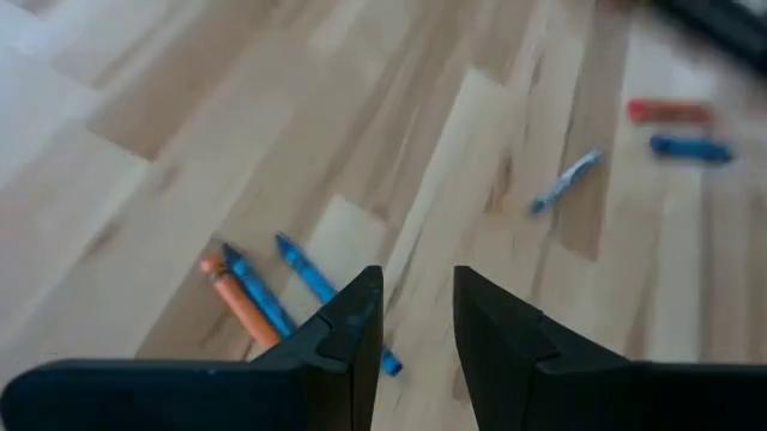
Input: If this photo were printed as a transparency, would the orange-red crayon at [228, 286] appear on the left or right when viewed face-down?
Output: right
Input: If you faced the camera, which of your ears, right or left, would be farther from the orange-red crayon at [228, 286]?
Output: left
